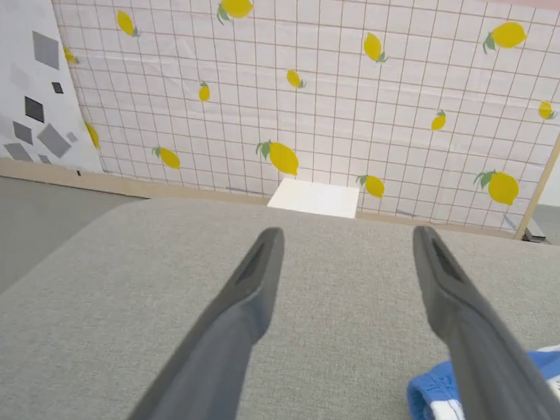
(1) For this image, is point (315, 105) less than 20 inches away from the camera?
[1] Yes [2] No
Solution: 2
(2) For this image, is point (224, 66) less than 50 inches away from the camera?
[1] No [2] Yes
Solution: 2
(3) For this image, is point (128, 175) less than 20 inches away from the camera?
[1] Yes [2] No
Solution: 2
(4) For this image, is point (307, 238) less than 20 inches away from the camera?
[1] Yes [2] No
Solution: 1
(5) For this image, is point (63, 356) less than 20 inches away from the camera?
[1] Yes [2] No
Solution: 1
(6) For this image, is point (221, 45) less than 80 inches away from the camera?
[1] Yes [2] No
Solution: 1
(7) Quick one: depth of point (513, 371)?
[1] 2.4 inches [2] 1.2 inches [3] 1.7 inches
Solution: 1
